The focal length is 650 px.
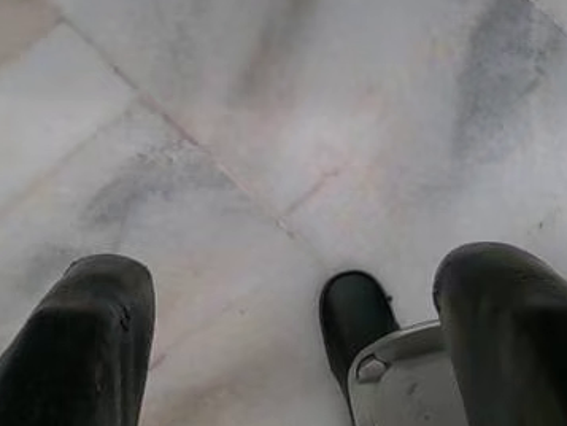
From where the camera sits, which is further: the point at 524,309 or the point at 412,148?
the point at 412,148

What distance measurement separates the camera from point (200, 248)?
0.629 metres

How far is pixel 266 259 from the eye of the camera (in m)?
0.628

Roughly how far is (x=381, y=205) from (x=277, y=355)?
179mm

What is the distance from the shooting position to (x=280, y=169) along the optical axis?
2.074ft

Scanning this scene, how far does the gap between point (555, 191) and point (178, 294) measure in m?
0.382

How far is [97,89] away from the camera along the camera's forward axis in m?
0.637

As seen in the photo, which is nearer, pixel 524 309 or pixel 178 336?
pixel 524 309

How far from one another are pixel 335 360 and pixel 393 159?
202 mm

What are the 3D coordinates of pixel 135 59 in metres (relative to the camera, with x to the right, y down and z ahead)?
(-0.147, -0.152, 0.638)

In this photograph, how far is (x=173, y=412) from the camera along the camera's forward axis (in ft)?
2.037

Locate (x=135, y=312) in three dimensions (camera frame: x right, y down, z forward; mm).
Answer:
(-20, 13, 85)

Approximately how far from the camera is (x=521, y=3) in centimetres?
64.7

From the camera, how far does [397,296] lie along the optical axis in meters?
0.626

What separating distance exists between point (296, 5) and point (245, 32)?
5.6 centimetres

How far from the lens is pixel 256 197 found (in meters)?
0.631

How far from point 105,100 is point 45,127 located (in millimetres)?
67

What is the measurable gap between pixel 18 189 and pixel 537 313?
63.3 cm

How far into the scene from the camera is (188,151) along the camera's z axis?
0.633 m

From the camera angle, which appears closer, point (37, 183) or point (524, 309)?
point (524, 309)

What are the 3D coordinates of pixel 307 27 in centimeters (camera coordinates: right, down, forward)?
(2.3, -18.1, 63.9)
